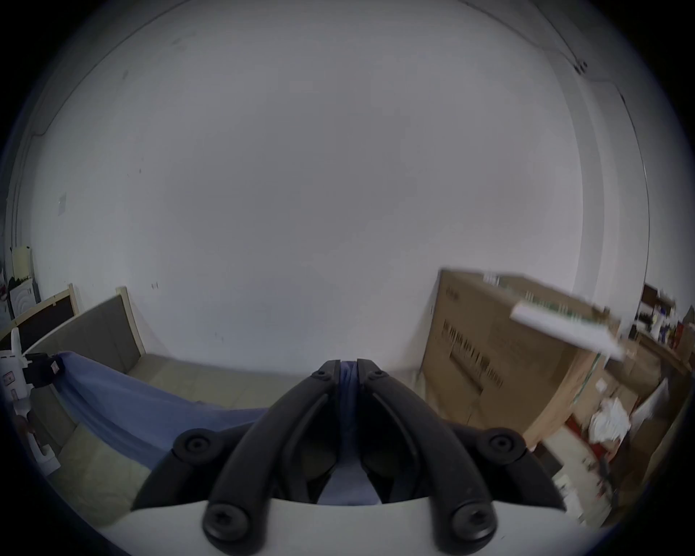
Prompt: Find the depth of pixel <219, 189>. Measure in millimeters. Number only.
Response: 624

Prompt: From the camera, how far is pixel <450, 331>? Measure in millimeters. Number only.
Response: 699

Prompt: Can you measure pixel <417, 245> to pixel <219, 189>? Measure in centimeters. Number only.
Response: 78.9

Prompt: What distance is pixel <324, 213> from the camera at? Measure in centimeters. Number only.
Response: 69.4

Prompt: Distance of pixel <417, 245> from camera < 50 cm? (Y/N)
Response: N

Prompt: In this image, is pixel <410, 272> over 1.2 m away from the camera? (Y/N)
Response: N

